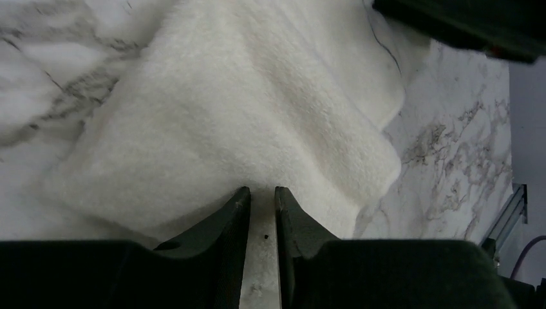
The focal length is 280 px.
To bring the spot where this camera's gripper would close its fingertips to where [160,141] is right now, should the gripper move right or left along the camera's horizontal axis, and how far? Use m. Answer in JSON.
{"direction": "left", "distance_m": 0.041}

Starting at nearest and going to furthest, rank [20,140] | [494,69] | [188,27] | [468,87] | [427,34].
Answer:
1. [20,140]
2. [188,27]
3. [427,34]
4. [468,87]
5. [494,69]

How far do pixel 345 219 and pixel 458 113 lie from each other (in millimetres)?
270

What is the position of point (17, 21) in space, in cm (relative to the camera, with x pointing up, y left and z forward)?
(4.7, 8.9, 9.5)

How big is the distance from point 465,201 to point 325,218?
0.311m

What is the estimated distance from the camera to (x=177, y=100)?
118 mm

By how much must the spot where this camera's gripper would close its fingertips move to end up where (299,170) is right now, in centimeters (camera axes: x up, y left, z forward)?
(1.1, -2.1, 0.9)

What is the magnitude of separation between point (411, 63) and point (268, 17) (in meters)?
0.188

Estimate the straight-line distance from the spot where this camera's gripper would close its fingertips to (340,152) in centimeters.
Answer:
5.5

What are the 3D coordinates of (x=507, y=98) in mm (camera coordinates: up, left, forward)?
(106, -414, 493)

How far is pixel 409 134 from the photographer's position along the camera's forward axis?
272 millimetres

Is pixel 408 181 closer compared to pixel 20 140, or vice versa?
pixel 20 140

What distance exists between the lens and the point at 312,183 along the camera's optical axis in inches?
6.52

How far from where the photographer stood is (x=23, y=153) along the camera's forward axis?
0.098m

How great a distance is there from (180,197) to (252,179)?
1.42 inches

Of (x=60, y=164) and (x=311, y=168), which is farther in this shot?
(x=311, y=168)

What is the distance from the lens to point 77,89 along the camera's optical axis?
0.350 feet

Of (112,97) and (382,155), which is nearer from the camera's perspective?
(112,97)

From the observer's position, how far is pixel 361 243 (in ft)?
0.112

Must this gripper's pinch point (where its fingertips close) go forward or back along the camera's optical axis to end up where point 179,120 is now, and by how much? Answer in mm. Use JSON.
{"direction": "back", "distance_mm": 29}

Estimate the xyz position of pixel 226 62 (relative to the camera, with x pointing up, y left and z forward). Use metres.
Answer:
(0.045, 0.023, 0.130)

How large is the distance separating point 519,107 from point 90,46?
672 mm

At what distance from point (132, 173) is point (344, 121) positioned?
0.115 m

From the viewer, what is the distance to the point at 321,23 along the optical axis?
6.79 inches

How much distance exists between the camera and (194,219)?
0.130m

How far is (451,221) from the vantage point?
351mm

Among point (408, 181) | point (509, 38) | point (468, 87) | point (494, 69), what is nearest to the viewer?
point (509, 38)
